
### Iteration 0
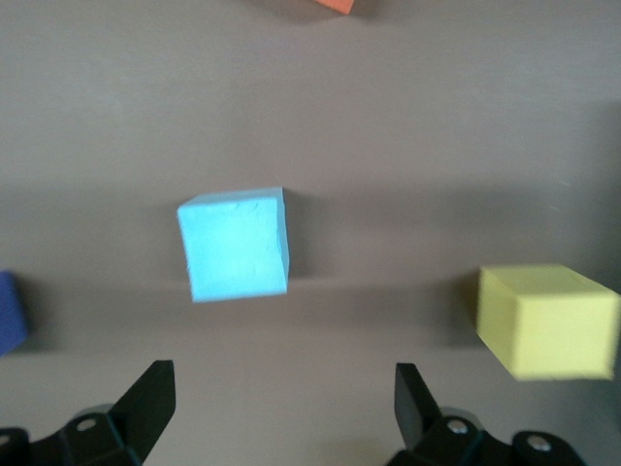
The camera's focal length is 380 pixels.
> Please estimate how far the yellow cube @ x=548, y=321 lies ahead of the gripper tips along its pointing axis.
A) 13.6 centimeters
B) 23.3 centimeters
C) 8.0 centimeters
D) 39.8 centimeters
C)

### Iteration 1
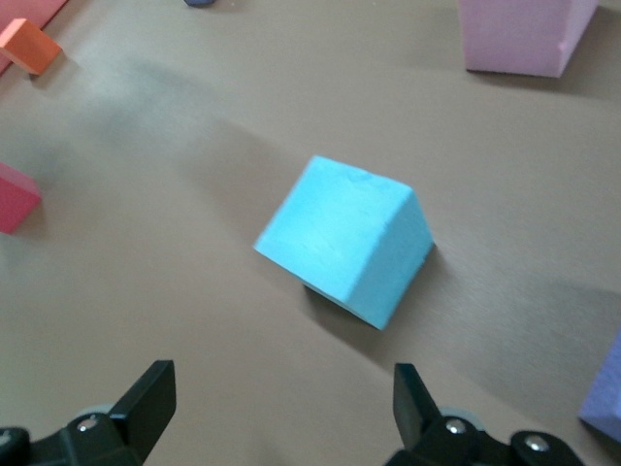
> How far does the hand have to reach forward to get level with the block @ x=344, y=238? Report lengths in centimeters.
1.6 centimeters
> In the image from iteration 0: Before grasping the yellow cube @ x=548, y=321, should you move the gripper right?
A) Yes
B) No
A)
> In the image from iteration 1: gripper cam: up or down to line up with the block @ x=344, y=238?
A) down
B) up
B)
